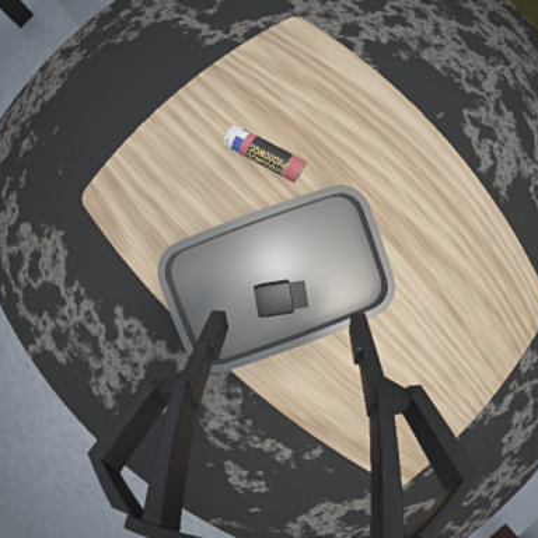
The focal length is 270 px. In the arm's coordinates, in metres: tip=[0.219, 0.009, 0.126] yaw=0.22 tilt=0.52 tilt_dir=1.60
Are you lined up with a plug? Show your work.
Plug: pixel (280, 297)
Spot straight below the gripper: (284, 305)
Offset right in the picture ≈ -0.003 m
Offset up in the picture ≈ 0.006 m
Picture right, in the arm's axes = (cos(yaw), sin(yaw)) = (cos(0.22), sin(0.22)) = (0.976, 0.218)
Picture up, in the arm's axes = (-sin(yaw), cos(yaw)) = (-0.218, 0.976)
Move = offset right * picture right + offset up * picture up = -0.003 * (0.976, 0.218) + 0.006 * (-0.218, 0.976) = (-0.004, 0.005) m
Goal = tip + move = (0.219, 0.009) + (-0.004, 0.005) = (0.215, 0.014) m
Distance to move = sqrt((-0.004)^2 + 0.005^2) = 0.006 m
Lined up (within 0.02 m)? 0.006 < 0.02, so yes
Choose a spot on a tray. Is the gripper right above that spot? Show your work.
Tray: pixel (272, 252)
Spot straight below the gripper: (284, 305)
Offset right in the picture ≈ -0.010 m
Offset up in the picture ≈ 0.041 m
Picture right, in the arm's axes = (cos(yaw), sin(yaw)) = (cos(0.22), sin(0.22)) = (0.976, 0.218)
Picture up, in the arm's axes = (-sin(yaw), cos(yaw)) = (-0.218, 0.976)
Move = offset right * picture right + offset up * picture up = -0.010 * (0.976, 0.218) + 0.041 * (-0.218, 0.976) = (-0.019, 0.038) m
Goal = tip + move = (0.219, 0.009) + (-0.019, 0.038) = (0.200, 0.047) m
Distance to move = sqrt((-0.019)^2 + 0.038^2) = 0.042 m
Lined up (within 0.02 m)? 0.042 >= 0.02, so no
